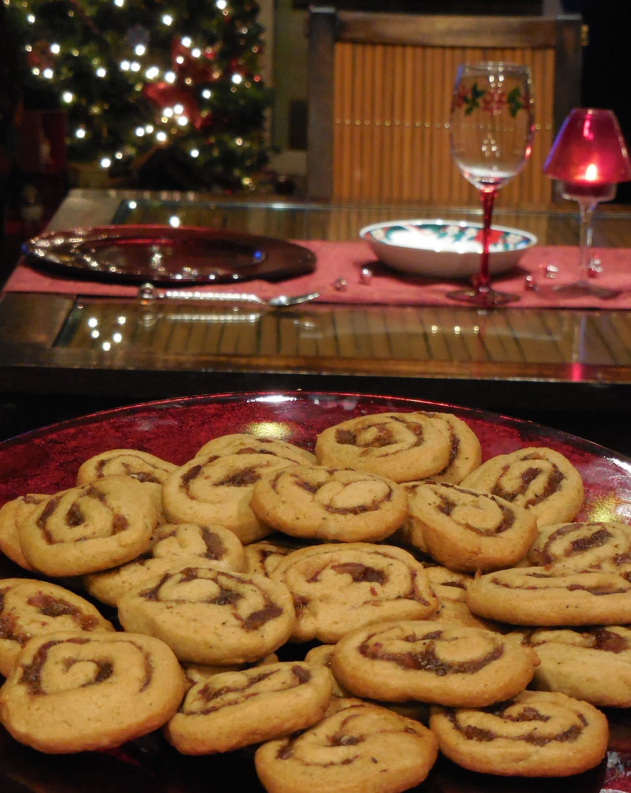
**Length of the red glass platter near x=167, y=256 (longest side)?**
0.31 m

**real length of the silver spoon near x=220, y=297?**
0.18 m

**What's the real length of the wine glass near x=491, y=147, longest dimension?**
0.24 m

**Before I do anything, I need to know how wide the wine glass near x=491, y=147 is.**
0.08 m

**How far apart, point to point, are the decorative bowl near x=445, y=247 and the silver spoon near x=220, y=297?**
0.31 m

**I'd like the real length of the decorative bowl near x=445, y=247, please.**
0.19 m

**What is the true 3D distance from the red glass platter near x=167, y=256 to the wine glass near x=491, y=147?**
0.38 m

